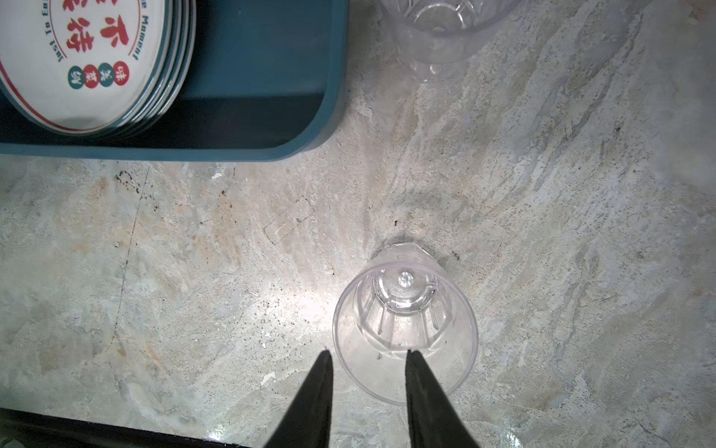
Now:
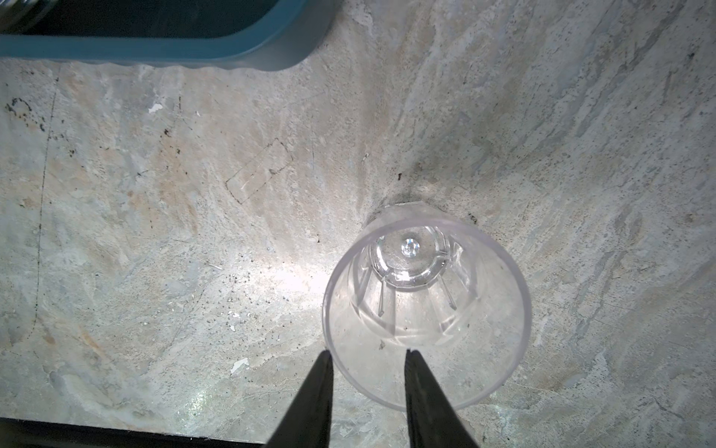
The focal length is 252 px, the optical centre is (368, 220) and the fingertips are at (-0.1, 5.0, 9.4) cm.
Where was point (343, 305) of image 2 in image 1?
[349, 325]
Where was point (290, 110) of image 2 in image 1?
[313, 175]
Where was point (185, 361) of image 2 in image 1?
[224, 373]
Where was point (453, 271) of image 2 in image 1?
[438, 300]
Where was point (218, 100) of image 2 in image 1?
[261, 169]
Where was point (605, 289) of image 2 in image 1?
[575, 316]
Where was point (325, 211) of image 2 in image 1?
[339, 250]
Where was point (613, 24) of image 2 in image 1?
[552, 109]
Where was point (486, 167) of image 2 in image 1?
[463, 215]
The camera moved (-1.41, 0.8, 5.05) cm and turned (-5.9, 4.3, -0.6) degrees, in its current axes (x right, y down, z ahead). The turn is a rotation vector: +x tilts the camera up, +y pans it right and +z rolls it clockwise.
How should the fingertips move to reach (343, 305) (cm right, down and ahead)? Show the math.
In image 1: (349, 325)
Lens distortion: small
Corrected for the turn = (349, 325) rotated by (5.9, -4.3, 0.6) degrees = (330, 296)
Disparity in x = 330 − 343 = -13 px
Pixels from centre = 330 − 368 = -38 px
Depth = (focal length × move right − pixels from centre × move ahead) ÷ disparity = (252 × (-1.41) − (-38) × 5.05) ÷ (-13) = (-355.32 − (-191.9)) ÷ (-13) = -163.42 ÷ (-13) = 12.6 cm
Right of the camera ≈ -1.2 cm
Down from the camera ≈ 4.0 cm
Offset = (right, down, depth) − fingertips = (-1.2, 4.0, 12.6) − (-0.1, 5.0, 9.4) = (-1.1, -1.0, 3.2) cm
Between the fingers? no
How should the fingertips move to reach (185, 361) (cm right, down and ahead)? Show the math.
In image 1: (224, 373)
Lens distortion: small
Corrected for the turn = (224, 373) rotated by (5.9, -4.3, 0.6) degrees = (205, 344)
Disparity in x = 205 − 185 = 20 px
Pixels from centre = 205 − 368 = -163 px
Depth = (focal length × move right − pixels from centre × move ahead) ÷ disparity = (252 × (-1.41) − (-163) × 5.05) ÷ 20 = (-355.32 − (-823.15)) ÷ 20 = 467.83 ÷ 20 = 23.4 cm
Right of the camera ≈ -17.1 cm
Down from the camera ≈ 12.3 cm
Offset = (right, down, depth) − fingertips = (-17.1, 12.3, 23.4) − (-0.1, 5.0, 9.4) = (-17.0, 7.3, 14.0) cm
Between the fingers? no
